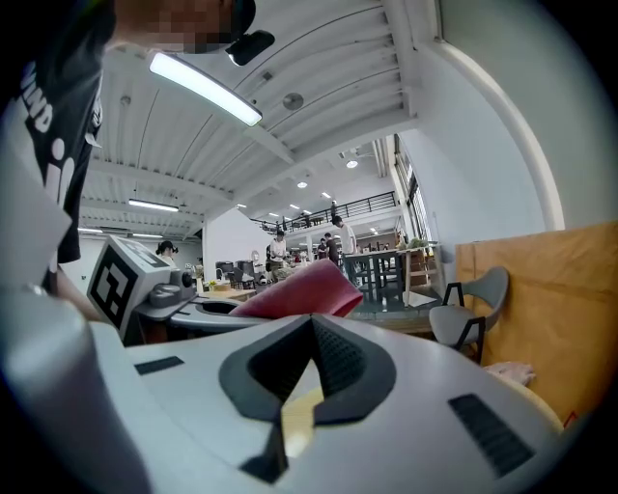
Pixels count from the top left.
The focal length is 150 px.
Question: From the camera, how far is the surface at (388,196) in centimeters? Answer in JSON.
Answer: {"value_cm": 477}

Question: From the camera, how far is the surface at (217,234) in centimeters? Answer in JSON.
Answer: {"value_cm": 412}

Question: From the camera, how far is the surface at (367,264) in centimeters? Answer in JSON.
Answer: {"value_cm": 222}

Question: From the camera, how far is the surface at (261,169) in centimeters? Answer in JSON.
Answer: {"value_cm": 263}

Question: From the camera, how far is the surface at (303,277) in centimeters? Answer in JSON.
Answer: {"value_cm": 15}

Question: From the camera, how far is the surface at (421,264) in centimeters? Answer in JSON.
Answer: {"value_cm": 225}

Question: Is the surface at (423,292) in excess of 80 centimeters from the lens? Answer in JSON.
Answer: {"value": true}

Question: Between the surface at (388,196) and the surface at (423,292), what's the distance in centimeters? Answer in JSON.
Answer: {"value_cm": 388}

